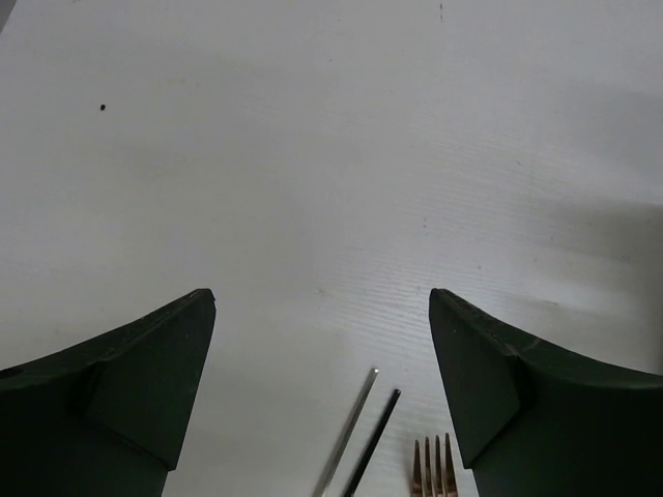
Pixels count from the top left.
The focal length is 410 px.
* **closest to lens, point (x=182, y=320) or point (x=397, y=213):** point (x=182, y=320)
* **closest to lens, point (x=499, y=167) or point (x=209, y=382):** point (x=209, y=382)
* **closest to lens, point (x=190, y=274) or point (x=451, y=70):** point (x=190, y=274)
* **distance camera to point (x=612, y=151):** 29.3 cm
